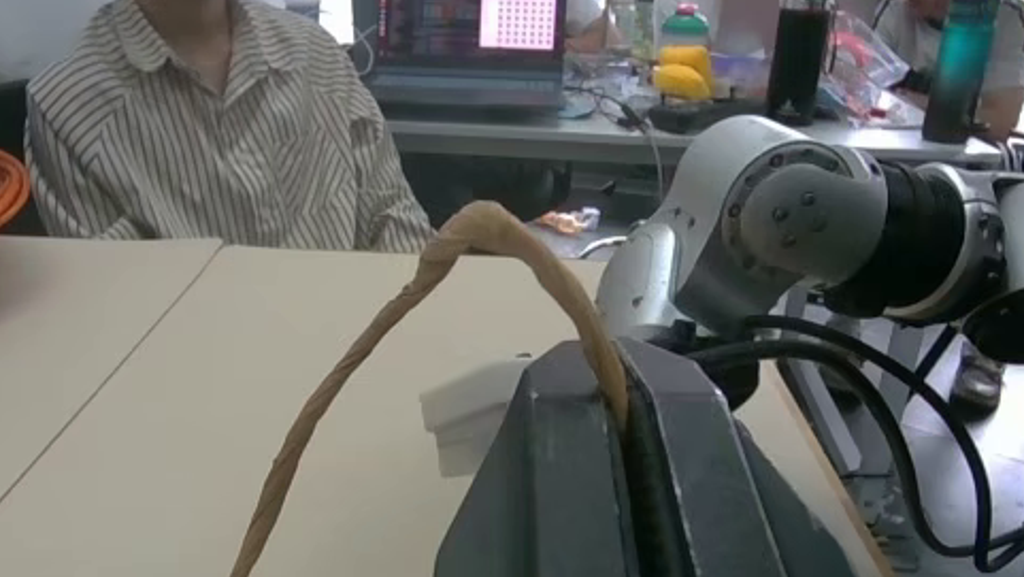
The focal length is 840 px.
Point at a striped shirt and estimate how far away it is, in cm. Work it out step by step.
Position in the image: (282, 160)
Edge pixels: (27, 108), (384, 127)
Size in the image = sqrt((384 - 27)^2 + (127 - 108)^2) = 358 px
True size: about 41.5 cm
Distance from the camera = focal length * true size / size in the image = 840 * 41.5 / 358 = 97.4 cm
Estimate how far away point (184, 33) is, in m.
0.943
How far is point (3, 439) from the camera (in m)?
0.465
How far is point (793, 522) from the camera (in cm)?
6.7
